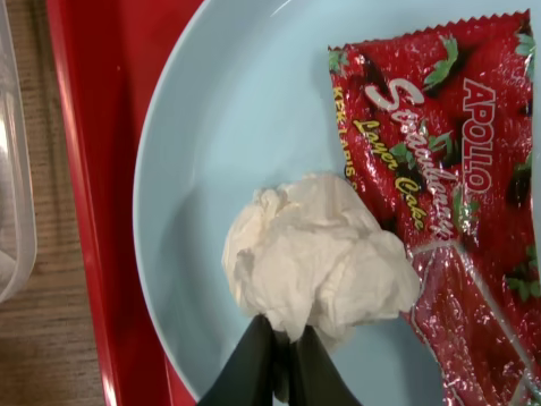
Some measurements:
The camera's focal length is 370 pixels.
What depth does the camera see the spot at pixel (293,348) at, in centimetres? ~8 centimetres
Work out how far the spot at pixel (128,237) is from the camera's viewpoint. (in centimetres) ~12 centimetres
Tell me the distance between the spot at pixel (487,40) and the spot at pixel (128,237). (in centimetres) ~12 centimetres
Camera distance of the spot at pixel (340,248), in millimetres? ~90 millimetres
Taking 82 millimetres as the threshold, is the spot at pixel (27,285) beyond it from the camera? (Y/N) Y
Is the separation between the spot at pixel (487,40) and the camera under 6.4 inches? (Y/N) Y
